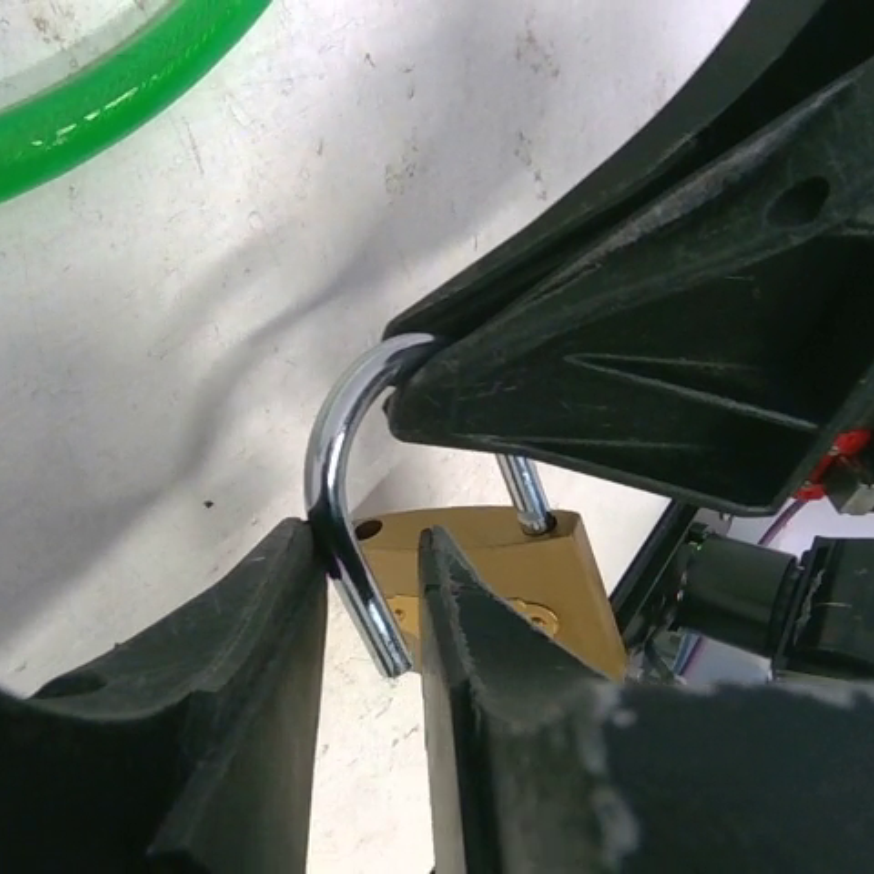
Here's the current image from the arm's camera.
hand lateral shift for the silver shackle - Right 0.005 metres
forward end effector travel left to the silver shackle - 0.031 metres
